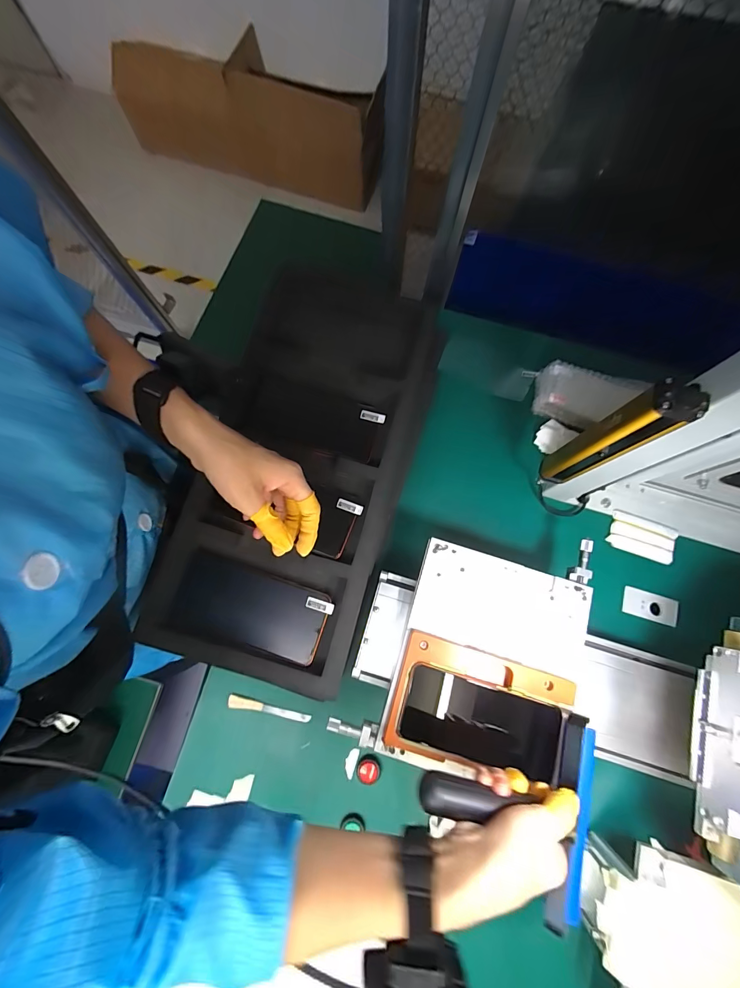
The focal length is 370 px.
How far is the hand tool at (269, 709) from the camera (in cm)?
51.5
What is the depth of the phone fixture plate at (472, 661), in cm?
41.9
